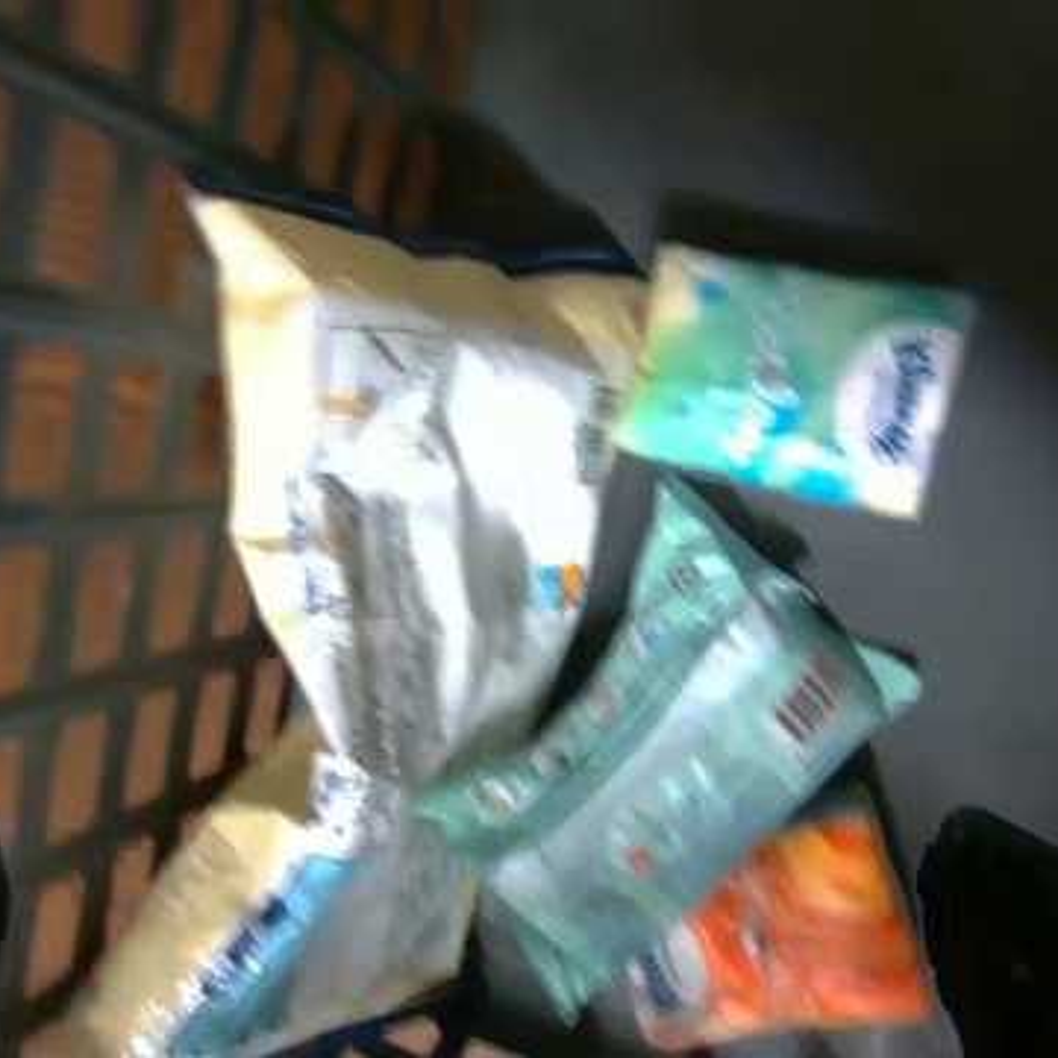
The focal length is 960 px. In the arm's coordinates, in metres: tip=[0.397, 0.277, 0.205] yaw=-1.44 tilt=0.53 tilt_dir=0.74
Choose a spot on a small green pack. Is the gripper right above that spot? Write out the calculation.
Small green pack: at (797, 383)
Going straight down, the gripper lands at: (636, 651)
Gap right in the picture ≈ 0.036 m
Gap up in the picture ≈ 0.066 m
Picture right, in the arm's axes = (cos(yaw), sin(yaw)) = (cos(-1.44), sin(-1.44)) = (0.130, -0.991)
Picture up, in the arm's axes = (-sin(yaw), cos(yaw)) = (0.991, 0.130)
Move = gap right × picture right + gap up × picture up = 0.036 × (0.130, -0.991) + 0.066 × (0.991, 0.130) = (0.070, -0.027) m
New position = tip + move = (0.397, 0.277) + (0.070, -0.027) = (0.467, 0.250) m
Distance to move = √(0.070² + (-0.027)²) = 0.075 m
Lined up (within 0.02 m)? 0.075 ≥ 0.02, so no
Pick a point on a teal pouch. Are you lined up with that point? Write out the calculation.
Teal pouch: at (686, 733)
Going straight down, the gripper lands at: (636, 651)
Gap right in the picture ≈ 0.013 m
Gap up in the picture ≈ -0.019 m
Picture right, in the arm's axes = (cos(yaw), sin(yaw)) = (cos(-1.44), sin(-1.44)) = (0.130, -0.991)
Picture up, in the arm's axes = (-sin(yaw), cos(yaw)) = (0.991, 0.130)
Move = gap right × picture right + gap up × picture up = 0.013 × (0.130, -0.991) + (-0.019) × (0.991, 0.130) = (-0.017, -0.015) m
New position = tip + move = (0.397, 0.277) + (-0.017, -0.015) = (0.380, 0.262) m
Distance to move = √((-0.017)² + (-0.015)²) = 0.023 m
Lined up (within 0.02 m)? 0.023 ≥ 0.02, so no
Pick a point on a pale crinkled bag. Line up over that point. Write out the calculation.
Pale crinkled bag: at (386, 504)
Going straight down, the gripper lands at: (636, 651)
Gap right in the picture ≈ -0.040 m
Gap up in the picture ≈ 0.036 m
Picture right, in the arm's axes = (cos(yaw), sin(yaw)) = (cos(-1.44), sin(-1.44)) = (0.130, -0.991)
Picture up, in the arm's axes = (-sin(yaw), cos(yaw)) = (0.991, 0.130)
Move = gap right × picture right + gap up × picture up = -0.040 × (0.130, -0.991) + 0.036 × (0.991, 0.130) = (0.030, 0.044) m
New position = tip + move = (0.397, 0.277) + (0.030, 0.044) = (0.427, 0.321) m
Distance to move = √(0.030² + 0.044²) = 0.053 m
Lined up already (within 0.02 m)? 0.053 ≥ 0.02, so no
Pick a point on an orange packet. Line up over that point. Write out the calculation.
Orange packet: at (818, 912)
Going straight down, the gripper lands at: (636, 651)
Gap right in the picture ≈ 0.044 m
Gap up in the picture ≈ -0.061 m
Picture right, in the arm's axes = (cos(yaw), sin(yaw)) = (cos(-1.44), sin(-1.44)) = (0.130, -0.991)
Picture up, in the arm's axes = (-sin(yaw), cos(yaw)) = (0.991, 0.130)
Move = gap right × picture right + gap up × picture up = 0.044 × (0.130, -0.991) + (-0.061) × (0.991, 0.130) = (-0.055, -0.052) m
New position = tip + move = (0.397, 0.277) + (-0.055, -0.052) = (0.342, 0.225) m
Distance to move = √((-0.055)² + (-0.052)²) = 0.076 m
Lined up already (within 0.02 m)? 0.076 ≥ 0.02, so no
